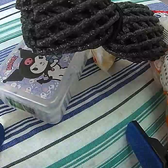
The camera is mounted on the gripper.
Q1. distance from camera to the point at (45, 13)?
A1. 7.1 cm.

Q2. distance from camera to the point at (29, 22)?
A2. 7.2 cm.

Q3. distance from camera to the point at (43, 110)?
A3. 9.6 cm.

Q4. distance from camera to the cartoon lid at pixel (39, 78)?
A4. 10.0 cm.

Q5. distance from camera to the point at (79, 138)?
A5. 10.9 cm.

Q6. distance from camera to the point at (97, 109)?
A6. 12.6 cm.

